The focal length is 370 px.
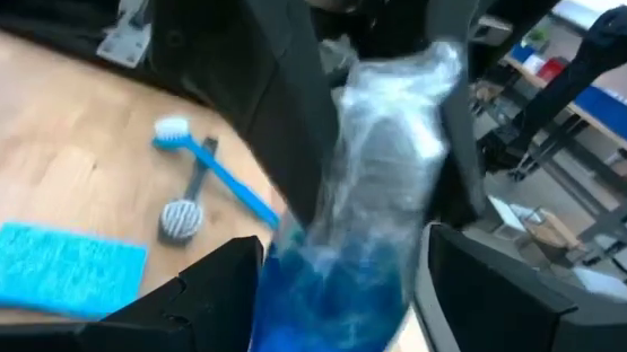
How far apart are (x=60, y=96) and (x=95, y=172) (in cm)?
12.3

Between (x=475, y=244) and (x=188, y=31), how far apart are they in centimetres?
9.2

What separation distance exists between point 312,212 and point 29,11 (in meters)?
0.095

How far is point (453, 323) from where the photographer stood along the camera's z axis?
91 mm

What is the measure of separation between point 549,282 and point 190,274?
71 millimetres

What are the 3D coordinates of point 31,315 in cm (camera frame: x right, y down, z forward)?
(-19.3, 9.5, 24.4)

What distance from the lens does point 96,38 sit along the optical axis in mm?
498

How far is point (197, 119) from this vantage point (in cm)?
51.1

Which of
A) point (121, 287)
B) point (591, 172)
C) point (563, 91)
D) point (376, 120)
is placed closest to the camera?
point (376, 120)

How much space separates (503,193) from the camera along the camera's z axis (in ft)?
11.475

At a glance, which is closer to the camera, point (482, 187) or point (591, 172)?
point (482, 187)

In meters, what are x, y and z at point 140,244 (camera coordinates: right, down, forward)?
(-0.156, 0.062, 0.327)

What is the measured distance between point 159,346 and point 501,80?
4.822 meters

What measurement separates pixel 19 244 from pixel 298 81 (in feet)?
0.945

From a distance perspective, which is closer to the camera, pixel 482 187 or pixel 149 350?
pixel 149 350

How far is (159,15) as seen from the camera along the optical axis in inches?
3.64

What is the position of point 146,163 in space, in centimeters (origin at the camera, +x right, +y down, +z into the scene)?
(-18.6, -1.4, 40.3)

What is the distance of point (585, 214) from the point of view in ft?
11.518

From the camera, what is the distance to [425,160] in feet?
0.234

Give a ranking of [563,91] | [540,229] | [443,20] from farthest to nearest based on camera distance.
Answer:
[540,229] → [563,91] → [443,20]

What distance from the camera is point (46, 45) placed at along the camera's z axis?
46.2 cm

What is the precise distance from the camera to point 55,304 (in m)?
0.245

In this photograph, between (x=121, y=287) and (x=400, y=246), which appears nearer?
(x=400, y=246)
